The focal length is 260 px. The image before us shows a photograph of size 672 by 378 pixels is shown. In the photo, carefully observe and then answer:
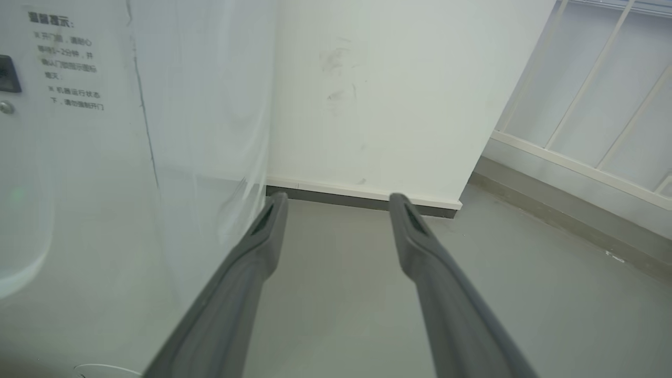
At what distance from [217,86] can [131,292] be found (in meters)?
0.21

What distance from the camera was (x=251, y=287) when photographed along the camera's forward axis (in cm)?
7.6

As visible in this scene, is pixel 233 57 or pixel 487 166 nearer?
pixel 233 57

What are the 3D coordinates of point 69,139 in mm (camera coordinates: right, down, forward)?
(-162, -29, 151)

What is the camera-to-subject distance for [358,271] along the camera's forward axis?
68.9cm

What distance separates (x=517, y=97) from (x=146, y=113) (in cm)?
157.3

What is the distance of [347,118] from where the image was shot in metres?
0.79

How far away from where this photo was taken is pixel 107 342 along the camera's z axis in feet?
0.91

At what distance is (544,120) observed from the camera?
122.0 centimetres

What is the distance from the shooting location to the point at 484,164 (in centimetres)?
137.1

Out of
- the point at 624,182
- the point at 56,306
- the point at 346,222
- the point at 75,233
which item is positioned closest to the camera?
the point at 75,233

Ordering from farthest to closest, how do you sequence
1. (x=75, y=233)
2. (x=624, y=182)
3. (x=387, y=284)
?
1. (x=624, y=182)
2. (x=387, y=284)
3. (x=75, y=233)

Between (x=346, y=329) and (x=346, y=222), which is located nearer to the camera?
(x=346, y=329)

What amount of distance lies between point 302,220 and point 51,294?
61.8cm

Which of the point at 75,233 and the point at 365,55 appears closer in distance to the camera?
the point at 75,233

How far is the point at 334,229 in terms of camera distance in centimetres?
81.3

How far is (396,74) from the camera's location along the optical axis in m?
0.73

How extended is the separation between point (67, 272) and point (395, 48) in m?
0.77

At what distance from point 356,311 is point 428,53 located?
2.275 ft

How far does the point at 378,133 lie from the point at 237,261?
0.78 m

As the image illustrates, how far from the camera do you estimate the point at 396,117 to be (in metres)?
0.79

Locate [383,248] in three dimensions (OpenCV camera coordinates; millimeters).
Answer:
(147, 184, 780)

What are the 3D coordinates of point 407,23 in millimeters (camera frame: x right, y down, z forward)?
(191, -429, 668)
